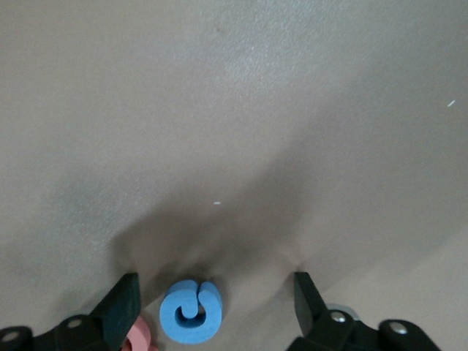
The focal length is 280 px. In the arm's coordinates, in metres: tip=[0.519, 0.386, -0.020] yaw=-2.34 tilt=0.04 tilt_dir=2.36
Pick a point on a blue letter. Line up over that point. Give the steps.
Blue letter: at (191, 311)
Going straight down, the gripper lands at: (217, 279)
Offset right in the image ~ -0.012 m
Offset up in the image ~ -0.005 m
Image right, in the arm's axes = (cos(yaw), sin(yaw)) = (cos(-2.34), sin(-2.34)) = (-0.696, -0.718)
Image up, in the arm's axes = (-sin(yaw), cos(yaw)) = (0.718, -0.696)
Move = offset right * image right + offset up * image up = -0.012 * (-0.696, -0.718) + (-0.005) * (0.718, -0.696) = (0.005, 0.012) m
Target = tip + move = (0.519, 0.386) + (0.005, 0.012) = (0.524, 0.398) m
Length of the move = sqrt(0.005**2 + 0.012**2) = 0.013 m
Lined up already (within 0.02 m)? 0.013 < 0.02, so yes
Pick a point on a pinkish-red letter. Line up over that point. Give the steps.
Pinkish-red letter: at (137, 338)
Going straight down, the gripper lands at: (217, 279)
Offset right in the image ~ -0.040 m
Offset up in the image ~ -0.021 m
Image right, in the arm's axes = (cos(yaw), sin(yaw)) = (cos(-2.34), sin(-2.34)) = (-0.696, -0.718)
Image up, in the arm's axes = (-sin(yaw), cos(yaw)) = (0.718, -0.696)
Move = offset right * image right + offset up * image up = -0.040 * (-0.696, -0.718) + (-0.021) * (0.718, -0.696) = (0.013, 0.043) m
Target = tip + move = (0.519, 0.386) + (0.013, 0.043) = (0.532, 0.429) m
Length of the move = sqrt(0.013**2 + 0.043**2) = 0.045 m
Lined up already (within 0.02 m)? 0.045 >= 0.02, so no
